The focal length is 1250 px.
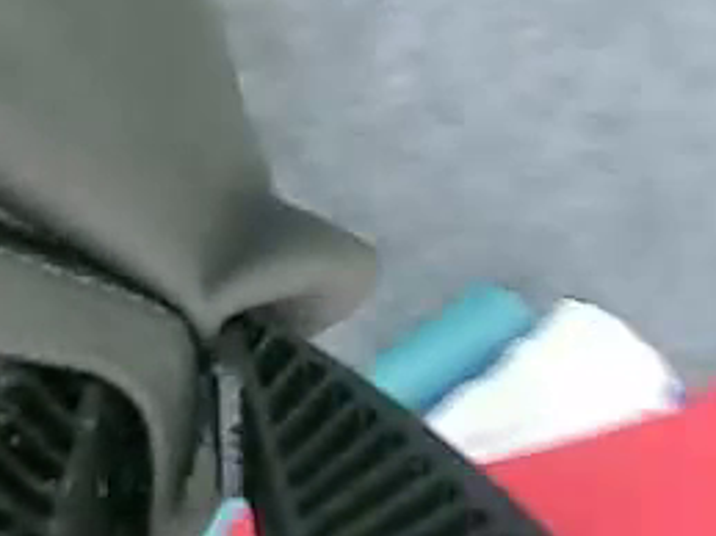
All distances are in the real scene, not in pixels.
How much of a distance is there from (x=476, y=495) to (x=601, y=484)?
24.6cm

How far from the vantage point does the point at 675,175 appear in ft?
1.38

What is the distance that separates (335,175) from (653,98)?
11.9 cm

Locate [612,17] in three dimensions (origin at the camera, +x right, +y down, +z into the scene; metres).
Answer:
(0.081, -0.080, 0.402)

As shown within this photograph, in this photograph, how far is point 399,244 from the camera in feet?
1.22

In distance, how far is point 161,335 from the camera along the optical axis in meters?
0.13

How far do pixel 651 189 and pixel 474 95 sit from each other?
7.5 centimetres

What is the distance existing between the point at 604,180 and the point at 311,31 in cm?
11.4

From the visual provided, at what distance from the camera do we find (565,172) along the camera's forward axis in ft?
1.31

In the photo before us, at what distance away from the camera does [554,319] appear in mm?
370

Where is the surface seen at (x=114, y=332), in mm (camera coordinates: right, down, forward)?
(-25, 7, 130)

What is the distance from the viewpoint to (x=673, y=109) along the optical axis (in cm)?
41.7

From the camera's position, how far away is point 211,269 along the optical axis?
14.3 cm

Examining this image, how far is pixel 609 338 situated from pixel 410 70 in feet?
0.31

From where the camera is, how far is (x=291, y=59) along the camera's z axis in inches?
13.77

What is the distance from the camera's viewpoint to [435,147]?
376 mm

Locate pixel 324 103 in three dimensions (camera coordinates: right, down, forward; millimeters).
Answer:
(-9, -47, 357)
